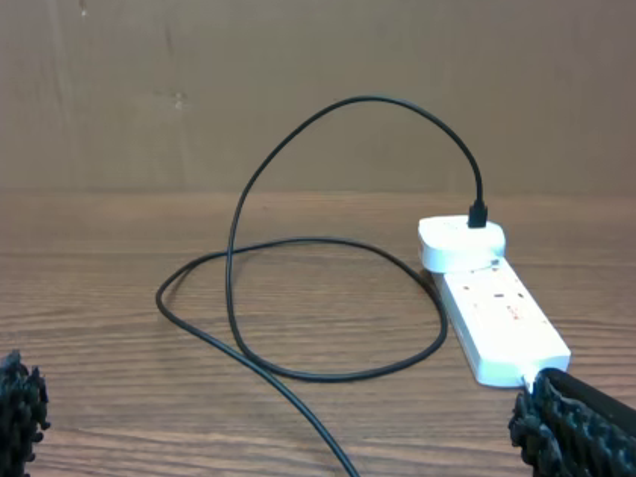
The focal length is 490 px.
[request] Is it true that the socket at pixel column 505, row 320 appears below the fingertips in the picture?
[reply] no
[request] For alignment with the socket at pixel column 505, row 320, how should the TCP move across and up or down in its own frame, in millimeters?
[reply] 154 millimeters right, 149 millimeters down
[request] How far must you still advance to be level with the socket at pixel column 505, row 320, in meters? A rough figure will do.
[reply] around 0.22 meters
